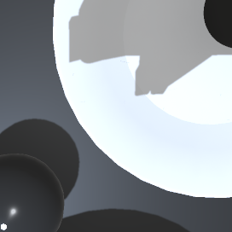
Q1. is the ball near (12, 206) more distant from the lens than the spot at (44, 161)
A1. Nope

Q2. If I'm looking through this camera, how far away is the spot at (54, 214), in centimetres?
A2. 22.1 centimetres

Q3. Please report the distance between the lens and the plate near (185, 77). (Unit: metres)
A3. 0.266 metres

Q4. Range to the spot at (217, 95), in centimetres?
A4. 27.1 centimetres

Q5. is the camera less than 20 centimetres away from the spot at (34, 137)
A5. Nope

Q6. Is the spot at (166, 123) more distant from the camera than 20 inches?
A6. Nope

